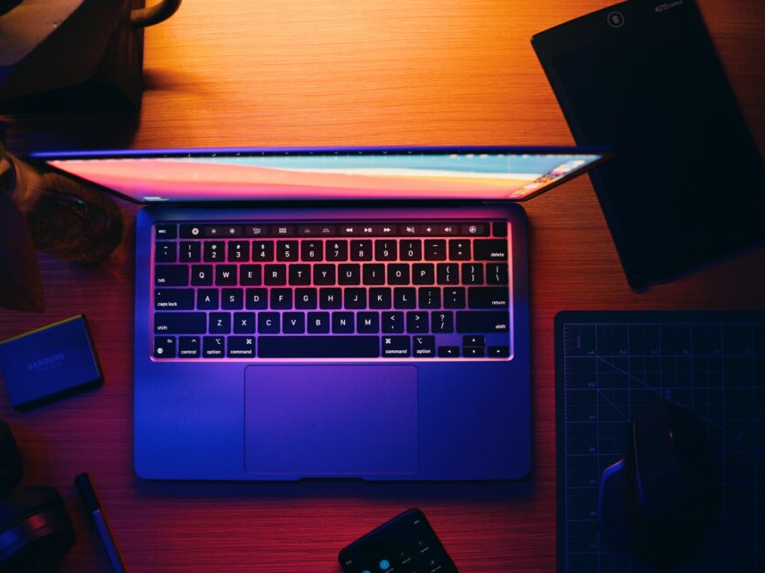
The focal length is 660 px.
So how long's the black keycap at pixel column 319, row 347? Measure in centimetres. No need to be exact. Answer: 9 cm.
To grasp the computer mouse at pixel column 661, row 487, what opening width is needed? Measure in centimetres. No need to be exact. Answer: 8 cm.
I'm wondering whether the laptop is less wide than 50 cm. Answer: Yes.
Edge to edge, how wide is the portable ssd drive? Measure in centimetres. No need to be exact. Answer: 5 cm.
